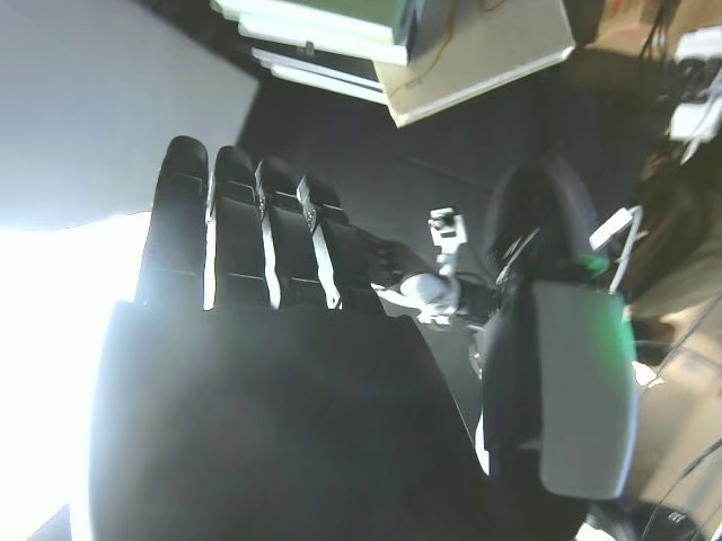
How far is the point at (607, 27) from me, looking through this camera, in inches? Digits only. 33.3
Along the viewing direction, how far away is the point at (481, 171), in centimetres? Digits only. 93.4
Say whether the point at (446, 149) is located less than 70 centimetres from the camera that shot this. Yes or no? No
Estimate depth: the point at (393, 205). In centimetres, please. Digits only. 91.4
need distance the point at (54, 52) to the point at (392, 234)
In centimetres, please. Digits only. 68.7
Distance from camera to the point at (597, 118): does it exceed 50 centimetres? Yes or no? Yes
